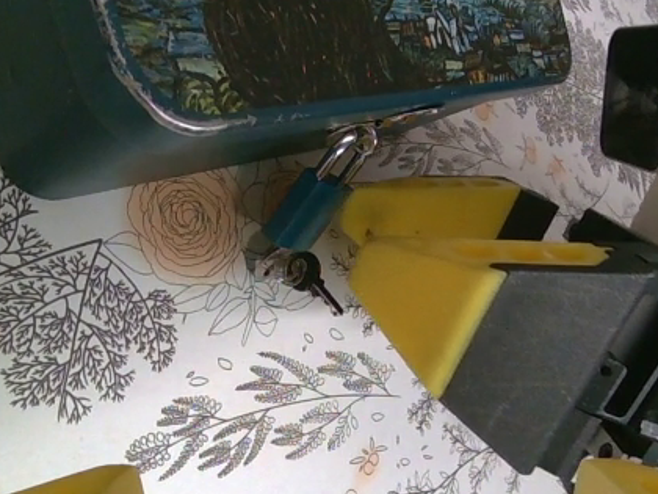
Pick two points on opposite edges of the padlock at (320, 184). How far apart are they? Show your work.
True size ≈ 1.5 cm
Edges: (302, 172), (344, 200)
Size in the image = √((344 − 302)² + (200 − 172)²) = 50 px
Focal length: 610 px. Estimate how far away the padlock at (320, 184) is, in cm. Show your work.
Distance from the camera = focal length × true size ÷ size in the image = 610 × 1.5 ÷ 50 = 18.3 cm
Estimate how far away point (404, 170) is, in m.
0.26
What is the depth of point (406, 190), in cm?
21.3
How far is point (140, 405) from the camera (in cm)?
16.8
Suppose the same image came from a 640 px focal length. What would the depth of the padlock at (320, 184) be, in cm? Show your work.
Distance from the camera = focal length × true size ÷ size in the image = 640 × 1.5 ÷ 50 = 19.2 cm
